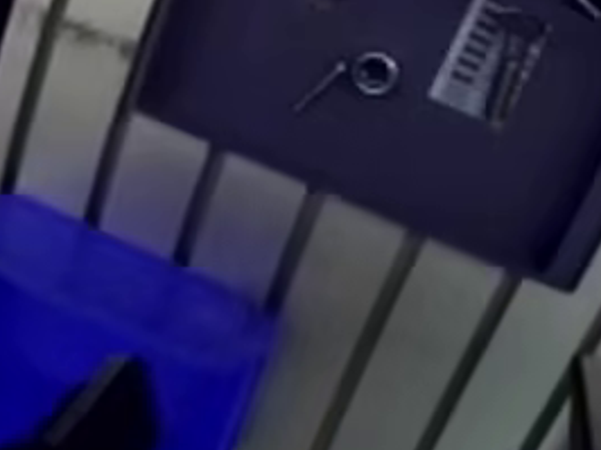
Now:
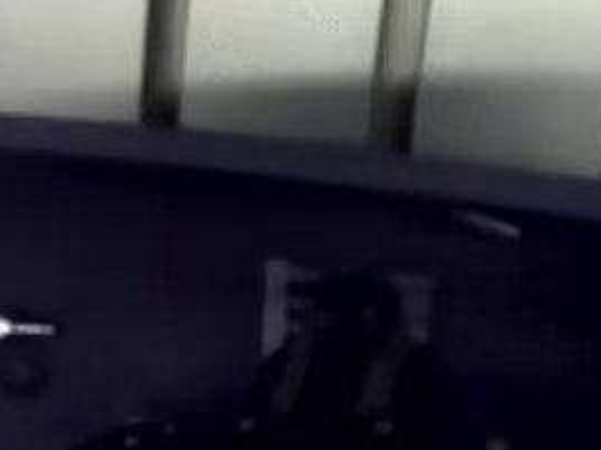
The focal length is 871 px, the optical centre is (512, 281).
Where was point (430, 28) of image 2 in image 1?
out of view
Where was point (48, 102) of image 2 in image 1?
out of view
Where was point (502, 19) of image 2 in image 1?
out of view
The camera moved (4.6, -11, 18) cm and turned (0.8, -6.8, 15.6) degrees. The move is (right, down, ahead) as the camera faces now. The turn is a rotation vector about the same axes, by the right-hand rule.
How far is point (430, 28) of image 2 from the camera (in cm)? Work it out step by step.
In image 1: out of view, so can't triangulate
Depth by eye ≈ 16.7 cm
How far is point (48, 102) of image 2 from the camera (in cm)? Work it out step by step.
In image 1: out of view, so can't triangulate
Depth by eye ≈ 16.7 cm
